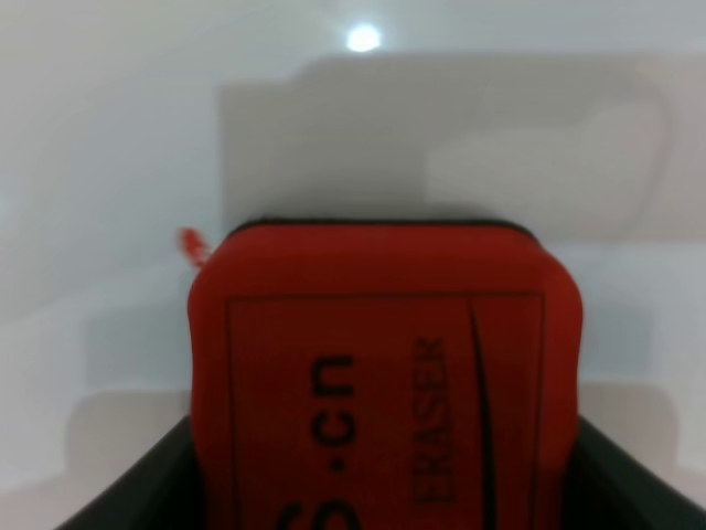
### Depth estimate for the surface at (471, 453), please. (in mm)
94 mm

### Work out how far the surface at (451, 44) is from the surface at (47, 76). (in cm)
6 cm

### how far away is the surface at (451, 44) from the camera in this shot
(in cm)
10 cm

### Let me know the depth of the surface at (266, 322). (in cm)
9 cm

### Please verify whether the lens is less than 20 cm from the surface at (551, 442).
yes

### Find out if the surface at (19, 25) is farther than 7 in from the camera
no

